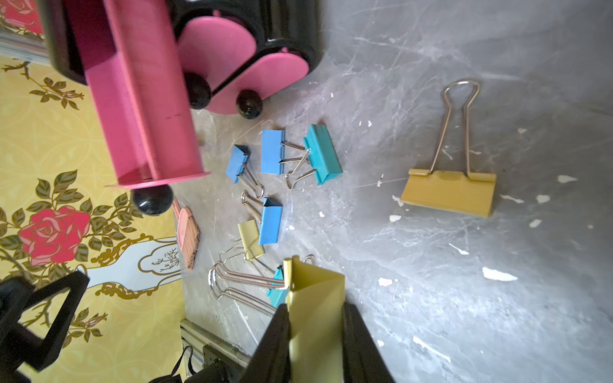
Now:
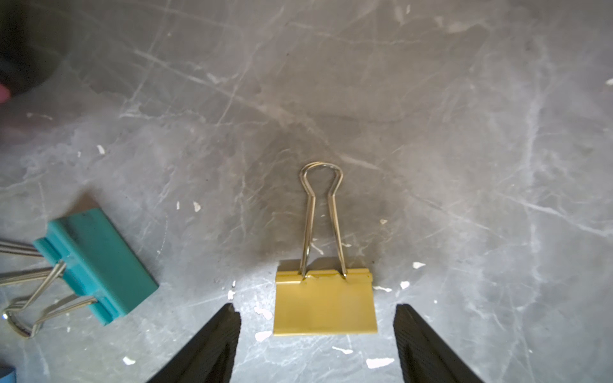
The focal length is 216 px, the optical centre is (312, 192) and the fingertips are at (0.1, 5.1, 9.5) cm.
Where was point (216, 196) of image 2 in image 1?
[381, 116]
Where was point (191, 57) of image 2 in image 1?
[381, 31]
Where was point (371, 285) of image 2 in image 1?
[495, 188]
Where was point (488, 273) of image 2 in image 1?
out of view
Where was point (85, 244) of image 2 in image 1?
[320, 138]
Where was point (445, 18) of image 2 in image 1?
out of view
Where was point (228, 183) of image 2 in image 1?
[390, 106]
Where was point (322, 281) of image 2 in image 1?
[445, 176]
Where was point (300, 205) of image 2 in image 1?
[438, 118]
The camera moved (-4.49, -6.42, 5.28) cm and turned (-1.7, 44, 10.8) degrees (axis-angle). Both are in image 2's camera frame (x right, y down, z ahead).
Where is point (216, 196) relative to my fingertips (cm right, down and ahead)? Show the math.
Match in image 1: (381, 116)
Lens distortion: small, but non-square pixels can throw off triangulation
Depth ≈ 11.3 cm
Right of the camera = (x − centre x) × depth ÷ focal length = (216 − 312) × 11.3 ÷ 216 = -5.0 cm
Down from the camera = (y − centre y) × depth ÷ focal length = (196 − 192) × 11.3 ÷ 216 = 0.2 cm
From the fingertips = (right, down, depth) − fingertips = (-5.0, 0.2, 11.3) − (0.1, 5.1, 9.5) = (-5.1, -4.9, 1.8) cm
Would closing now pinch that exact spot? no
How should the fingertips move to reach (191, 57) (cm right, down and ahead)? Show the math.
Match in image 1: (381, 31)
Lens distortion: small, but non-square pixels can throw off triangulation
Depth ≈ 10.2 cm
Right of the camera ≈ -5.8 cm
Down from the camera ≈ -5.9 cm
From the fingertips = (right, down, depth) − fingertips = (-5.8, -5.9, 10.2) − (0.1, 5.1, 9.5) = (-5.9, -11.0, 0.7) cm
Would closing now pinch that exact spot? no
